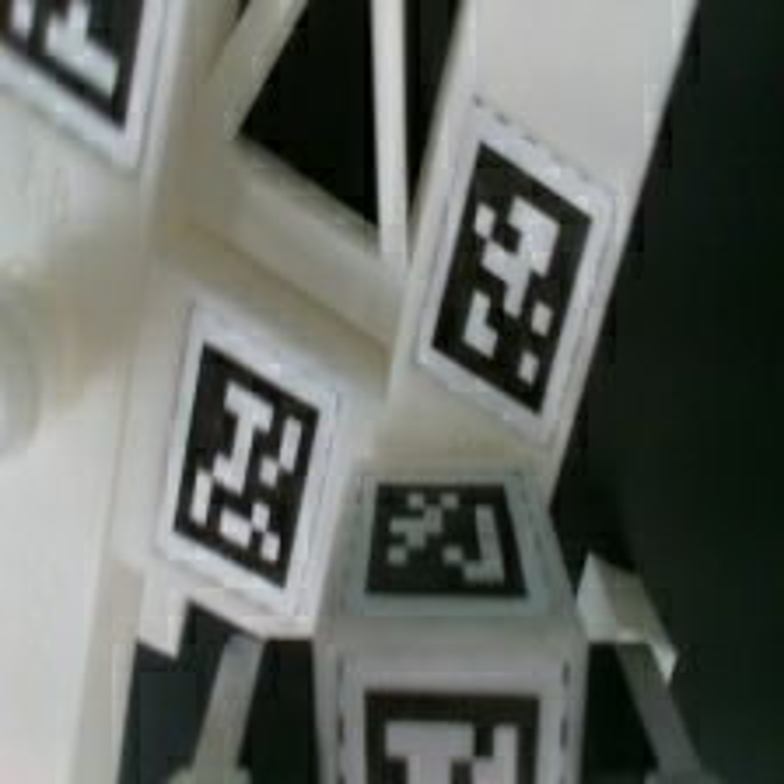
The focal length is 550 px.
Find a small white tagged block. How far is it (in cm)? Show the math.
Position in the image: (250, 442)
Edges: (170, 451), (325, 477)
Size in the image = sqrt((325 - 170)^2 + (477 - 451)^2) = 157 px
Real size: about 2.5 cm
Depth = focal length * real size / size in the image = 550 * 2.5 / 157 = 8.8 cm
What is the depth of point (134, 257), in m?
0.085
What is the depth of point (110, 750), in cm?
12.2
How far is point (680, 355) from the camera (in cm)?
19.6
